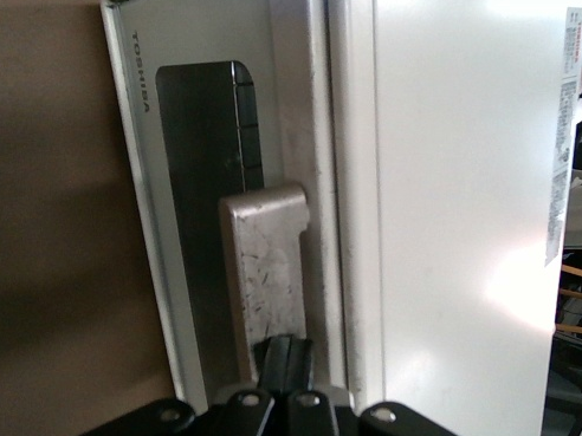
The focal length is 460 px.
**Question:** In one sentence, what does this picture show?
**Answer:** A black gripper is up against the handle of a pale Toshiba appliance that appears turned on its side in the view.

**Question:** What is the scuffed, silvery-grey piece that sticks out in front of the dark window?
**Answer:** A handle

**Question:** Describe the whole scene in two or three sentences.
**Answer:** A pale Toshiba appliance with a dark window and a scuffed metallic handle fills most of the view, with a black gripper at the bottom edge. A plain brown surface lies on the left. On the right is a shiny white panel with a printed label along its edge, and a dark, cluttered background shows beyond it.

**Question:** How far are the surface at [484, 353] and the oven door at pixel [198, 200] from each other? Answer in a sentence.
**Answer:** In the real scene, the surface at [484, 353] and the oven door at pixel [198, 200] are separated by 0.166 m, point to point.

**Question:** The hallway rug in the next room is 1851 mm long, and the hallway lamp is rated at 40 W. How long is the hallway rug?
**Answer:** 1851 mm

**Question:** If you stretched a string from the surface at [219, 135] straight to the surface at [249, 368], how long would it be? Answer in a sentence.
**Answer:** The surface at [219, 135] and the surface at [249, 368] are 0.095 m apart.

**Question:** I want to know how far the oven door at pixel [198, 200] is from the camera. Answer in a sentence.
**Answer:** The camera sees the oven door at pixel [198, 200] at a depth of 0.226 m.

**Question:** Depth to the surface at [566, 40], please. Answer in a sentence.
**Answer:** The surface at [566, 40] lies at roughly 0.226 m from the camera.

